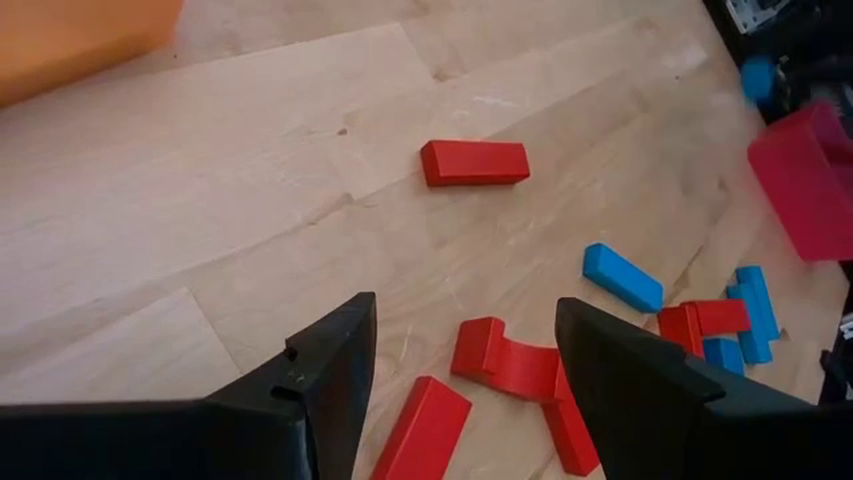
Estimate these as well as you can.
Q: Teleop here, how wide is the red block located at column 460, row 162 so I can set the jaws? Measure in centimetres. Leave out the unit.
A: 2.7
